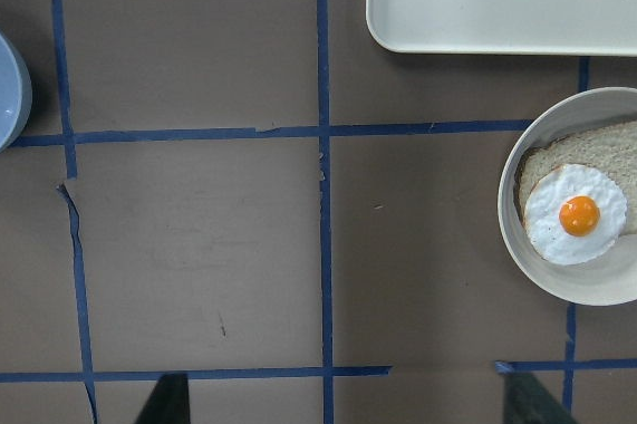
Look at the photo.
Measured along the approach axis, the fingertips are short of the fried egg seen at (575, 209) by 30.4cm.
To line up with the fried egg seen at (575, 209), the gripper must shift right.
